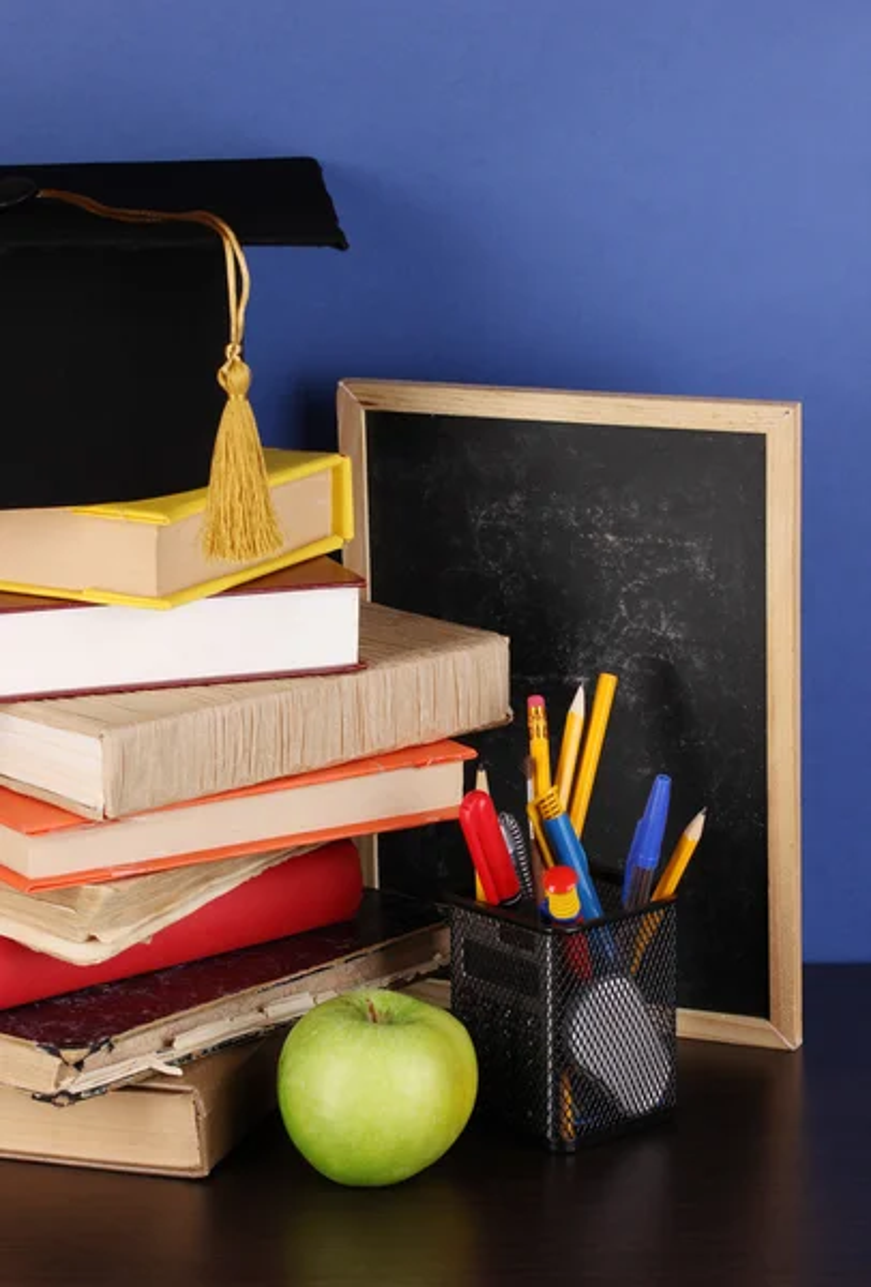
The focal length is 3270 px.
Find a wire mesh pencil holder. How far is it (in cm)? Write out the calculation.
Location: (569, 1017)
Opposite edges: (468, 899), (636, 1127)
Size in pixels = sqrt((636 - 468)^2 + (1127 - 899)^2) = 283 px
Real size: about 11.9 cm
Distance from the camera = focal length * real size / size in pixels = 3270 * 11.9 / 283 = 137.5 cm
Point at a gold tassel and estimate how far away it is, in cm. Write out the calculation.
Location: (239, 425)
Opposite edges: (166, 211), (264, 554)
Size in pixels = sqrt((264 - 166)^2 + (554 - 211)^2) = 357 px
Real size: about 14.6 cm
Distance from the camera = focal length * real size / size in pixels = 3270 * 14.6 / 357 = 133.7 cm
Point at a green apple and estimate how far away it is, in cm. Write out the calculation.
Location: (376, 1086)
Opposite edges: (288, 1133), (468, 1034)
Size in pixels = sqrt((468 - 288)^2 + (1133 - 1034)^2) = 205 px
Real size: about 8.2 cm
Distance from the camera = focal length * real size / size in pixels = 3270 * 8.2 / 205 = 130.8 cm
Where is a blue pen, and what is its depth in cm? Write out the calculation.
Location: (646, 846)
Opposite edges: (631, 908), (663, 775)
Size in pixels = sqrt((663 - 631)^2 + (908 - 775)^2) = 137 px
Real size: about 5.8 cm
Distance from the camera = focal length * real size / size in pixels = 3270 * 5.8 / 137 = 138.4 cm
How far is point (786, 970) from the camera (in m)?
1.48
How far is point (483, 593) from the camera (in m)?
1.52
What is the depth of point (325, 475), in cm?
142.8
